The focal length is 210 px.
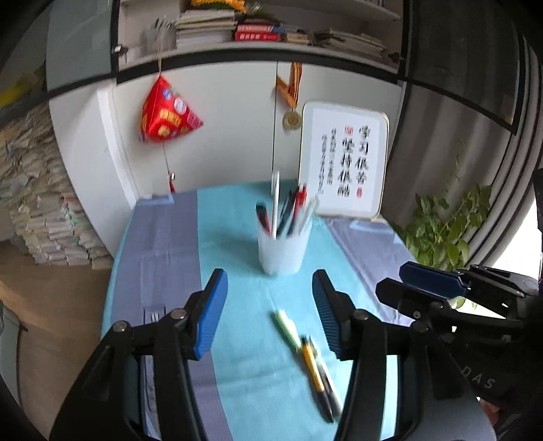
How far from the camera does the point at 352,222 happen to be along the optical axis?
0.42 metres

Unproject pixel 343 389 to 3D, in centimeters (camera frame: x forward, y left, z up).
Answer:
(18.7, -8.9, -21.1)

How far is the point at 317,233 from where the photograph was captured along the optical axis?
0.39 m

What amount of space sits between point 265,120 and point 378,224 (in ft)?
1.49

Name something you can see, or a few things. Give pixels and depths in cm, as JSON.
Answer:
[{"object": "yellow-and-black pen", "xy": [311, 365], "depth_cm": 20.9}, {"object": "green pen", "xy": [284, 325], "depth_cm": 25.2}, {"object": "translucent white pen cup", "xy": [283, 251], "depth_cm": 27.3}, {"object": "red ornament", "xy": [166, 115], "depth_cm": 41.1}, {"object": "framed calligraphy board", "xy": [344, 163], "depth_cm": 39.7}, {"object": "leafy plant", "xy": [441, 231], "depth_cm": 46.4}]

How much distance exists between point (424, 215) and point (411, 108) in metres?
0.50

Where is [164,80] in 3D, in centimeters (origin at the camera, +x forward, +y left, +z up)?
(41.6, 29.6, 38.6)

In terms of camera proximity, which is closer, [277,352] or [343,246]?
[277,352]

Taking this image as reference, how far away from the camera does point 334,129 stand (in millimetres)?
379

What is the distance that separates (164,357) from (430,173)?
905 millimetres

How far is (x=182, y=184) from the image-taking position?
678 mm

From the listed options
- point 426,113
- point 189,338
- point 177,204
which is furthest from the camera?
point 426,113

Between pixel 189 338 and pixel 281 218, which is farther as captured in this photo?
pixel 281 218

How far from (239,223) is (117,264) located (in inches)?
10.28

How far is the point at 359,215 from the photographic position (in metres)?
0.43

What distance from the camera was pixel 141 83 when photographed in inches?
16.37

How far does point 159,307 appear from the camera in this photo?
0.852 ft

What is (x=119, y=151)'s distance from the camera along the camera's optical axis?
524 millimetres
